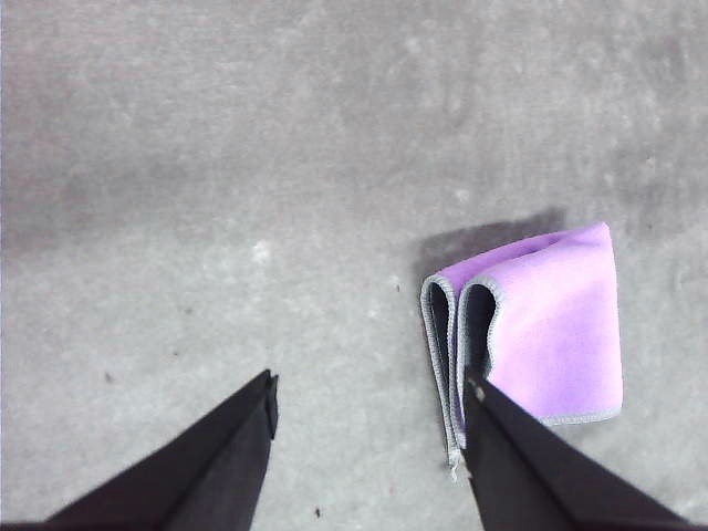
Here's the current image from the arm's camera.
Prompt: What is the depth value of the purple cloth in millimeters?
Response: 328 mm

